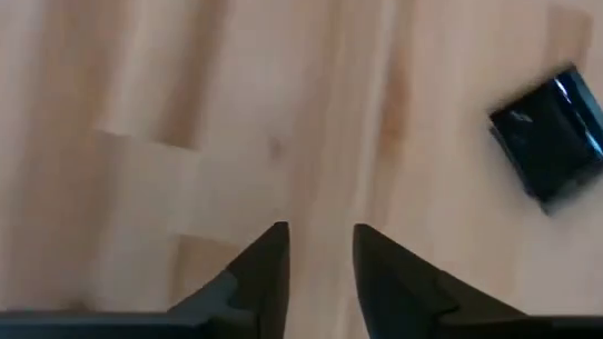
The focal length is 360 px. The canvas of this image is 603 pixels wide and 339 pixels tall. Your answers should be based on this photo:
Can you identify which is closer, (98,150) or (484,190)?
(98,150)

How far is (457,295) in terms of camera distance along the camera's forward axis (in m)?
0.07

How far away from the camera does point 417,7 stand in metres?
0.21

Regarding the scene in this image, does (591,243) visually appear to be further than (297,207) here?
Yes

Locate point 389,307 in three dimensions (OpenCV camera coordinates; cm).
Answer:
(1.9, 3.0, 7.7)

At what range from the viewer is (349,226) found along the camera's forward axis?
0.18m

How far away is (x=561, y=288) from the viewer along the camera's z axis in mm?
202

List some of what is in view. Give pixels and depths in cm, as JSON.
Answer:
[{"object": "square dish", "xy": [556, 135], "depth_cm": 20.2}]

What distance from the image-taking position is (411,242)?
189 millimetres

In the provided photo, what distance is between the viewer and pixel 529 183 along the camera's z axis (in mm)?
191

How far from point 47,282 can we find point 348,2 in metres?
0.20

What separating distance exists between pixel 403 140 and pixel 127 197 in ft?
0.47

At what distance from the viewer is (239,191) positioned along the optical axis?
17.6 centimetres

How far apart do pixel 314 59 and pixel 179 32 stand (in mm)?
70

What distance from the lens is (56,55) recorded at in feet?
0.55

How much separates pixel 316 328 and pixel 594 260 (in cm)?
16.7

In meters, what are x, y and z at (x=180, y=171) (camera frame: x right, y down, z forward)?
(-0.058, 0.001, 0.172)
